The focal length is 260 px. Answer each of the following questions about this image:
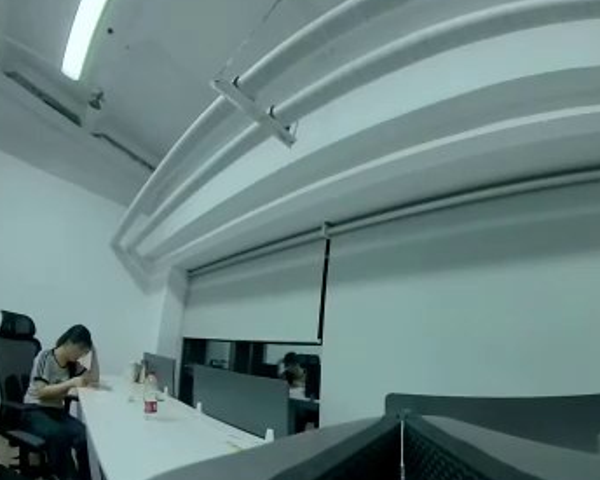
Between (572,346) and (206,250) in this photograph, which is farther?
(206,250)

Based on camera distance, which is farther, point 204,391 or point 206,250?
point 206,250

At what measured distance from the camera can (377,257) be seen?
1212 millimetres

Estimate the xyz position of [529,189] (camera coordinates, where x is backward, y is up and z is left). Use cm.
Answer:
(-78.4, 24.3, -86.8)

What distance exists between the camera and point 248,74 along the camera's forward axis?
1037 mm

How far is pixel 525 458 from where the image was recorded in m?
0.039

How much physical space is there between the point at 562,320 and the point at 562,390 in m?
0.241

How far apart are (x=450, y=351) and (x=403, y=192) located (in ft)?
2.356

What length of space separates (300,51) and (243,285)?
1.527m

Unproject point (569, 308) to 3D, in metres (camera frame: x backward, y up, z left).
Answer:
(-0.543, -0.200, -0.859)

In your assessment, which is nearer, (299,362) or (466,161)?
(466,161)

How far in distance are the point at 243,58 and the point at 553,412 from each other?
2.923 m

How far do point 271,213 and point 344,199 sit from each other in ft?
1.677

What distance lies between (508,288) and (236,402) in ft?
4.213

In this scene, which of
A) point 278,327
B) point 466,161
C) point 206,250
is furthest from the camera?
point 206,250

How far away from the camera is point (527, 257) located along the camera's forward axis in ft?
2.339

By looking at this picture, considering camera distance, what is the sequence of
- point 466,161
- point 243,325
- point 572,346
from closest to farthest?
point 572,346 < point 466,161 < point 243,325

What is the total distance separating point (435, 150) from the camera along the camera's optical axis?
95.1 centimetres

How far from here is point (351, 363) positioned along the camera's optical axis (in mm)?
1099

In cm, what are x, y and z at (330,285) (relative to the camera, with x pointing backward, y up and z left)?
(-136.6, -23.3, -15.1)

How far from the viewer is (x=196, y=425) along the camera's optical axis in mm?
1122

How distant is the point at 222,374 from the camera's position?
4.239 ft

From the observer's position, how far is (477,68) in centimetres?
84.8
